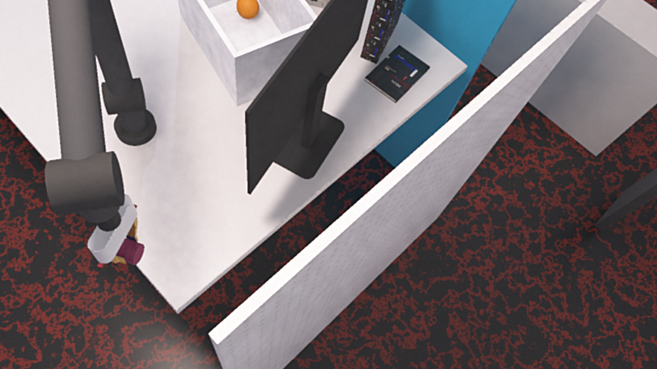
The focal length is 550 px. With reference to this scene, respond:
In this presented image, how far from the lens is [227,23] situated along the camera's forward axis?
1.700 metres

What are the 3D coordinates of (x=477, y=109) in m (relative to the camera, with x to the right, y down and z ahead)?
(0.279, -0.141, 1.032)

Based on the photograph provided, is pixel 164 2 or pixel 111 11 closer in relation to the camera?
pixel 111 11

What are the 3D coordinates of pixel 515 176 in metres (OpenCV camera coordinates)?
(0.902, -0.039, 2.645)

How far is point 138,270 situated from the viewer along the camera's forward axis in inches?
87.71

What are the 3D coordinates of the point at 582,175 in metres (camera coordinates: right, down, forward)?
(1.239, -0.044, 2.692)

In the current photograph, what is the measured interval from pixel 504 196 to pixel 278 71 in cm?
183.2

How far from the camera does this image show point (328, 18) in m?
1.151

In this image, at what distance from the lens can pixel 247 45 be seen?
1.671m

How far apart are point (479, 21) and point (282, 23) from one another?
0.601 meters

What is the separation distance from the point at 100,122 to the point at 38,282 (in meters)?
1.638

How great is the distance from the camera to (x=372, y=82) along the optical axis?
1654 mm

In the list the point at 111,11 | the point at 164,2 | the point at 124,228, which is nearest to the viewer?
the point at 124,228

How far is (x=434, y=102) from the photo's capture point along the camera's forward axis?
6.808 ft

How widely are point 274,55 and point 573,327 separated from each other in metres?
1.763

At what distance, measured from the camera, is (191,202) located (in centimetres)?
142.7

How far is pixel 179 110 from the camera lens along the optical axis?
154.6 cm

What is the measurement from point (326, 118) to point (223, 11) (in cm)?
50.0

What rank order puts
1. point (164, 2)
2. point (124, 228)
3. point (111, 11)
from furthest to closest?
point (164, 2) → point (111, 11) → point (124, 228)

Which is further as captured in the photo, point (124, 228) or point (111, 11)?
point (111, 11)

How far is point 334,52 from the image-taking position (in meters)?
1.357

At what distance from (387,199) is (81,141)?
0.520 meters
